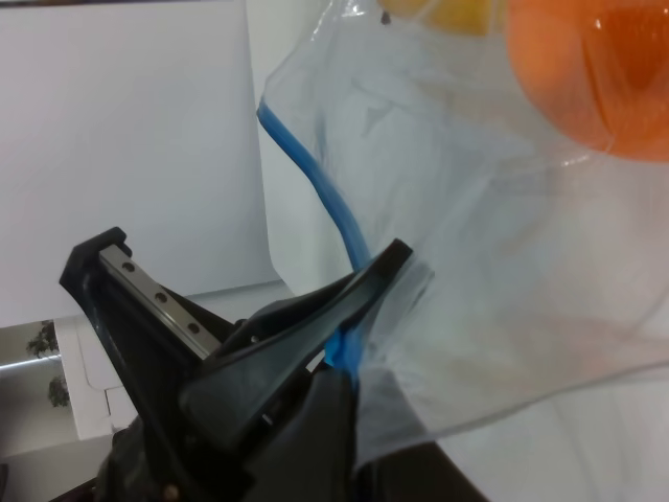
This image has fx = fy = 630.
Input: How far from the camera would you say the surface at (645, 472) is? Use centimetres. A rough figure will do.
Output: 26
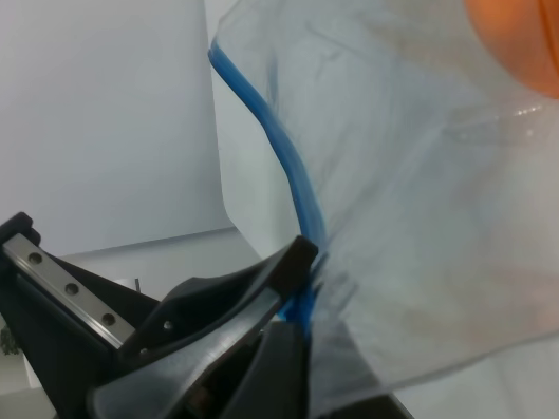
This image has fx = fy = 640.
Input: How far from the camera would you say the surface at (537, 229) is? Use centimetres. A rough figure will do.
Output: 27
